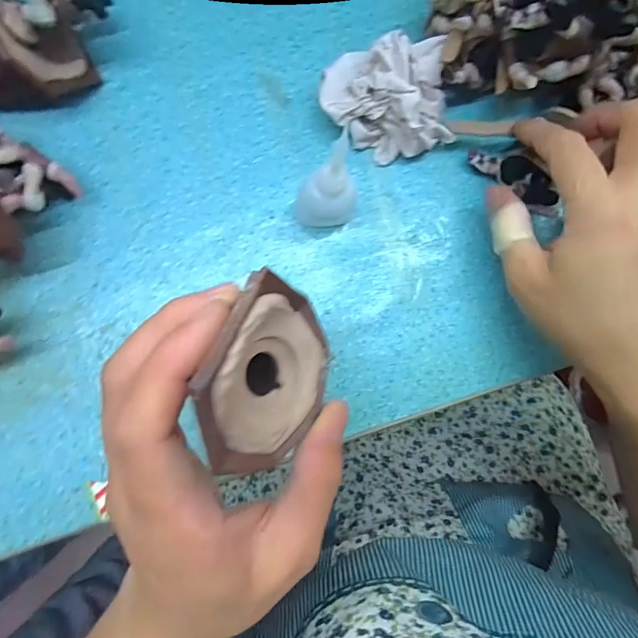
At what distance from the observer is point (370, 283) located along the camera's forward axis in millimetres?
267

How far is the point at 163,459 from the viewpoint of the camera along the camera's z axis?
0.118 metres

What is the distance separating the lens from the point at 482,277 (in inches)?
10.63

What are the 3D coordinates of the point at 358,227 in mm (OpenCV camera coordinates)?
(25, -58, 268)

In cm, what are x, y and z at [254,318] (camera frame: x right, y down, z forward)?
(-1.9, 0.0, 12.4)

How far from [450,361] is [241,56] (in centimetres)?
23.5

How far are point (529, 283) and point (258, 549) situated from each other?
0.178 metres

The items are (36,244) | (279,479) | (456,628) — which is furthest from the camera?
(279,479)

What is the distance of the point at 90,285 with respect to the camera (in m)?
0.257

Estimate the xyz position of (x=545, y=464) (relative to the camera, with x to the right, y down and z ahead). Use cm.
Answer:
(22.6, 14.5, 42.2)

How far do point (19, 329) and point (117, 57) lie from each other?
0.179 meters

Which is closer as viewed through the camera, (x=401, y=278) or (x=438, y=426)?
(x=401, y=278)

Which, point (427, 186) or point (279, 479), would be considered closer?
point (427, 186)

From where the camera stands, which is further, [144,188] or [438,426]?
[438,426]

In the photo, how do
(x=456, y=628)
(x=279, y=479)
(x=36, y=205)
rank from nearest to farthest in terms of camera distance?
(x=456, y=628), (x=36, y=205), (x=279, y=479)

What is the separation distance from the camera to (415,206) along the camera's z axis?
271 millimetres

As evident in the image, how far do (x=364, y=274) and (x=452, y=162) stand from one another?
9.2cm

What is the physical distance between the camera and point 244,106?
268 mm

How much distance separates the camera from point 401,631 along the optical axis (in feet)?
0.580

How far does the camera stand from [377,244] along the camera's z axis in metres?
0.268

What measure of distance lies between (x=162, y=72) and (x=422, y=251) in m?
0.200

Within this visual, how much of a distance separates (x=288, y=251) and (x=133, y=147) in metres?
0.117

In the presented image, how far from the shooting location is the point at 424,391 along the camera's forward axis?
26.6 cm
